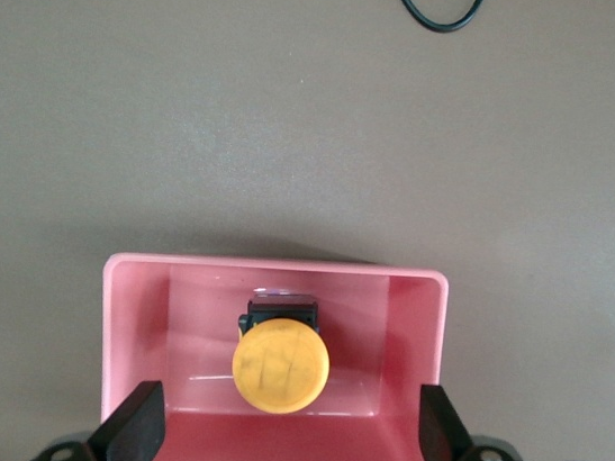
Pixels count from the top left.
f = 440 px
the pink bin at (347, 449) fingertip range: 90 millimeters
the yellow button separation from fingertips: 14 millimeters
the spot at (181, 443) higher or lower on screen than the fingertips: lower
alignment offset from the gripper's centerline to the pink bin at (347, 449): right 24 millimeters, down 62 millimeters
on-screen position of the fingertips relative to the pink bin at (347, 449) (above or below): above
